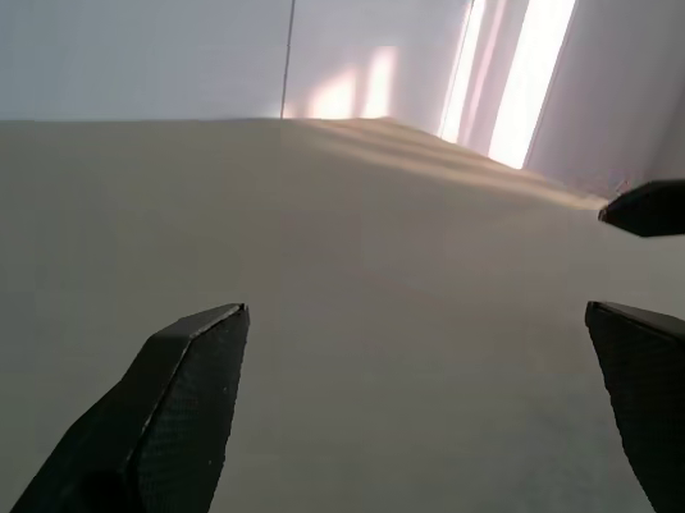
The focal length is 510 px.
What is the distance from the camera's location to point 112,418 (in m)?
0.063

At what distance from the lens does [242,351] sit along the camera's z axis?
0.099 meters

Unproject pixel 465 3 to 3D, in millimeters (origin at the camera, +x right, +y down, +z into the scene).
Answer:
(230, -474, 940)

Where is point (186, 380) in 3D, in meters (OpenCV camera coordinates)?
(-0.022, 0.018, 0.072)

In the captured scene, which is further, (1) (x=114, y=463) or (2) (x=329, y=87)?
(2) (x=329, y=87)

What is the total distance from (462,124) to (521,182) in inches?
15.28

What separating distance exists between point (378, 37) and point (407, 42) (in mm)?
68

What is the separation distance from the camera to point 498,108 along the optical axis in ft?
3.708

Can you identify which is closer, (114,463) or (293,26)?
(114,463)

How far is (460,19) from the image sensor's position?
37.40 inches

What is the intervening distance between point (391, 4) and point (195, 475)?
0.908m

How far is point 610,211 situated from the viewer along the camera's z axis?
0.792 feet

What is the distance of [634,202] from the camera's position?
0.239m

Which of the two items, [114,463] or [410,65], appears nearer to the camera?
[114,463]

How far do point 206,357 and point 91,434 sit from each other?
22 mm

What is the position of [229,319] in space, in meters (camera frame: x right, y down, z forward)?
(-0.021, 0.012, 0.093)

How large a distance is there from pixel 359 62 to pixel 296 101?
5.31 inches

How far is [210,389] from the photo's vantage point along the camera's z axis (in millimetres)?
80

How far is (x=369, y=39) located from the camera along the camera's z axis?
853mm

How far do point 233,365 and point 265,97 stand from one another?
74.8 cm

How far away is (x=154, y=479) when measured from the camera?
6.2cm
